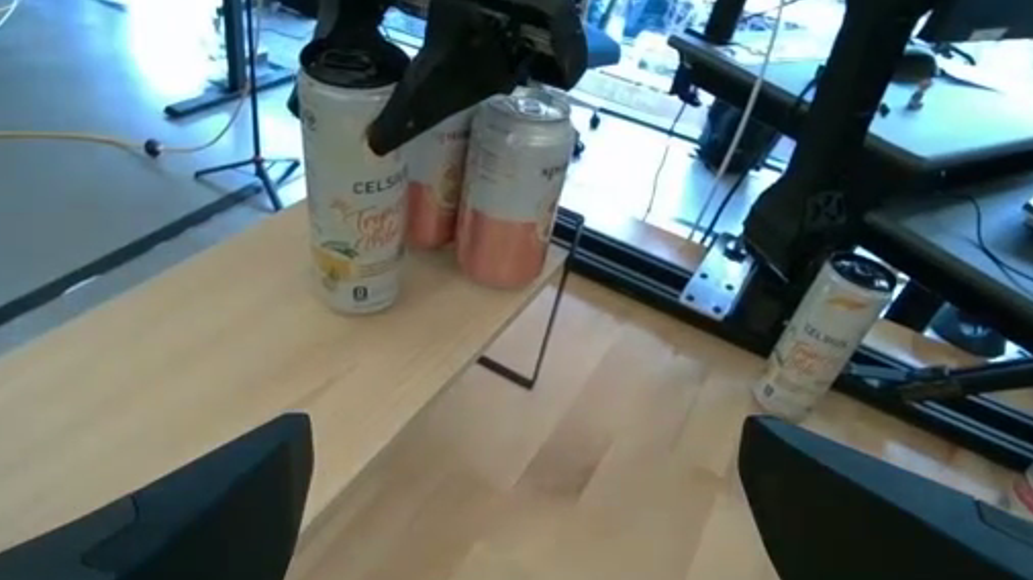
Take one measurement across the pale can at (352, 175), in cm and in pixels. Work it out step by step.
True size ≈ 15.0 cm
Opposite edges: (352, 50), (352, 311)
Apparent size = 311 − 50 = 261 px
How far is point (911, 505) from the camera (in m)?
0.072
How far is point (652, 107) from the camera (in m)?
3.262
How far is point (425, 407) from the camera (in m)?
0.373
